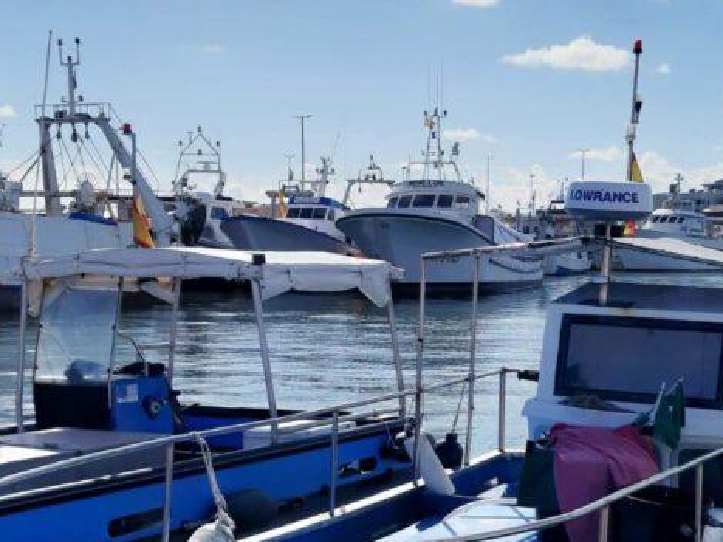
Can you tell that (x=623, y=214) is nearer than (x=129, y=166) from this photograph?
Yes

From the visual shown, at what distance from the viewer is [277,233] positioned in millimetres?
49740

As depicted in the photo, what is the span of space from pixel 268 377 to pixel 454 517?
10.5ft

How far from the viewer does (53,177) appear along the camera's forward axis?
138 ft

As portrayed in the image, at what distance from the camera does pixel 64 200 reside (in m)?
52.6

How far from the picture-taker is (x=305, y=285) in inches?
440

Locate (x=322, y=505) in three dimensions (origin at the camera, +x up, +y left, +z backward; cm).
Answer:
(-244, 40, -1175)

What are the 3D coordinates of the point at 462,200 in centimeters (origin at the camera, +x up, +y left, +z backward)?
(329, -478, -5366)

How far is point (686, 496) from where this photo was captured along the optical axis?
734 cm

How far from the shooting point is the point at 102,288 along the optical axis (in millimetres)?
11770

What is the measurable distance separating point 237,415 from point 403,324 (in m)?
27.6

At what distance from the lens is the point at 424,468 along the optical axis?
10.2 m

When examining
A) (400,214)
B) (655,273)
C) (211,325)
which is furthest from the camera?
(655,273)

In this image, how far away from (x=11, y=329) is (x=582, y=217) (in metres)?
27.1

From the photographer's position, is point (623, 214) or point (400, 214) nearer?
point (623, 214)

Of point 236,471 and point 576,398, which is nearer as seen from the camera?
point 576,398

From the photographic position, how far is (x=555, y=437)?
8.35m

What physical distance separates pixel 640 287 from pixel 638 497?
9.26ft

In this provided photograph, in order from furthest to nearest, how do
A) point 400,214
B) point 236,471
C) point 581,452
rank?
point 400,214 > point 236,471 > point 581,452

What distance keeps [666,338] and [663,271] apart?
63872 millimetres

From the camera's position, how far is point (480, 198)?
5565 centimetres

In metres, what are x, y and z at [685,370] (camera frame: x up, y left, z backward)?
(-0.78, -2.53, -8.67)

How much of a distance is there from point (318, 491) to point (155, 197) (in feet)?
109
